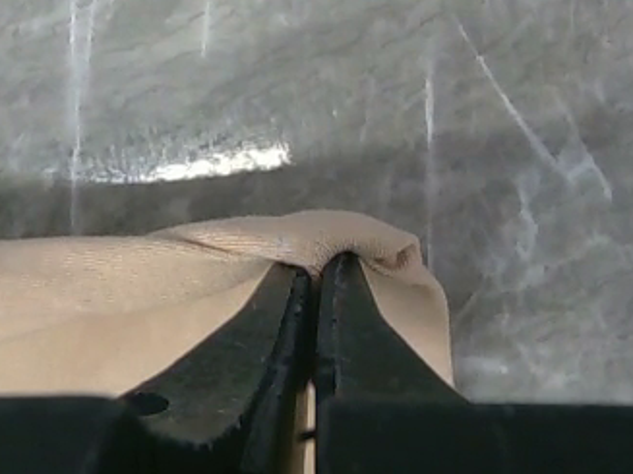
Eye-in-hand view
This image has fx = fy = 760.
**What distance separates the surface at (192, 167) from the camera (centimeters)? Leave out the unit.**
23.6

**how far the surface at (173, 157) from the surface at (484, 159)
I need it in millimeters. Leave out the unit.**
95

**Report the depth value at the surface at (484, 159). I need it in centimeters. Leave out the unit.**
21.8

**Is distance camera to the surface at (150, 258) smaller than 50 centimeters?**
Yes.

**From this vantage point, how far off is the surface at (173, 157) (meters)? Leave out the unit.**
0.237

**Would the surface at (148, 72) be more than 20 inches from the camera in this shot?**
No.

